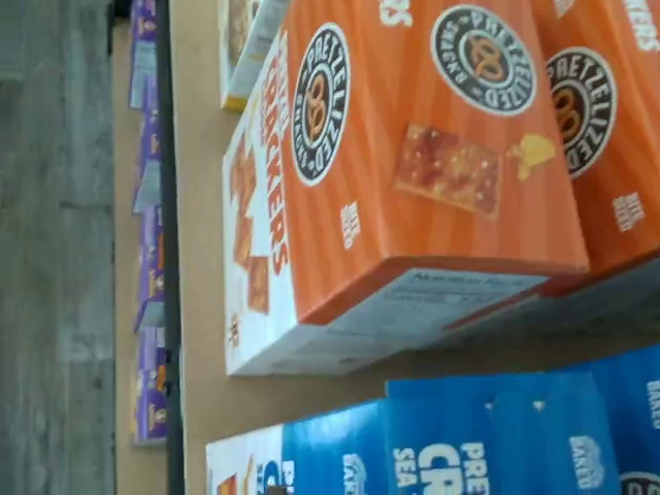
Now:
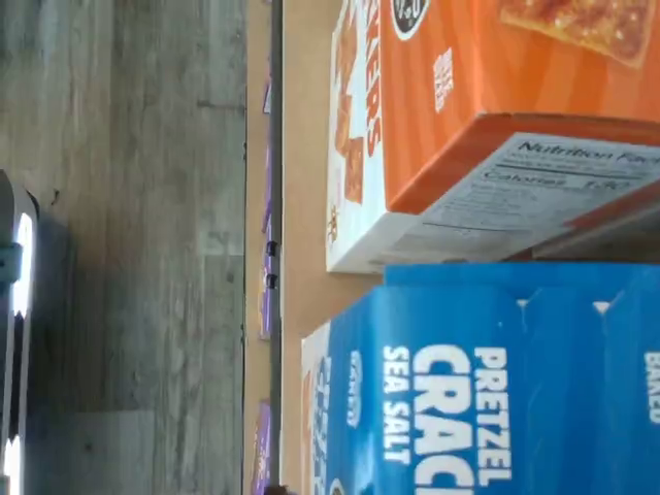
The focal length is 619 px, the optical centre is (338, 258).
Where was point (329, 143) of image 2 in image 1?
[225, 255]
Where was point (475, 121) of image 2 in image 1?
[383, 261]
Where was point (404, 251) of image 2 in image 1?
[306, 354]
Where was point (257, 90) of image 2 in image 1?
[125, 190]
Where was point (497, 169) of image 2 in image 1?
[394, 292]
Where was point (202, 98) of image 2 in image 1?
[65, 198]
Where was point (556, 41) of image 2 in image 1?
[435, 202]
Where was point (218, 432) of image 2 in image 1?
out of view
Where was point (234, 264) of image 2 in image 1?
[102, 369]
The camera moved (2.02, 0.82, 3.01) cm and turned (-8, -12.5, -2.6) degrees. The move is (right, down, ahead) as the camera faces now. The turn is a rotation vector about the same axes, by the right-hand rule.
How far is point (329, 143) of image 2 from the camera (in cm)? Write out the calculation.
Same point in image 1: (225, 255)
Lens distortion: small
Without the rotation = (225, 255) rotated by (8, 12.5, 2.6) degrees = (363, 166)
Shift in x = 363 - 329 = 34 px
Pixels from centre = 363 - 338 = 25 px
Depth = (focal length * move right - pixels from centre * move ahead) / shift = (619 * 2.02 - 25 * 3.01) / 34 = (1250.38 - 75.25) / 34 = 1175.13 / 34 = 34.6 cm
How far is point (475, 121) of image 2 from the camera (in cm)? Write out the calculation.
Same point in image 1: (383, 261)
Lens distortion: small
Without the rotation = (383, 261) rotated by (8, 12.5, 2.6) degrees = (526, 177)
Shift in y = 177 - 121 = 56 px
Pixels from centre = 177 - 258 = -81 px
Depth = (focal length * move down - pixels from centre * move ahead) / shift = (619 * 0.82 - (-81) * 3.01) / 56 = (507.58 - (-243.81)) / 56 = 751.39 / 56 = 13.4 cm
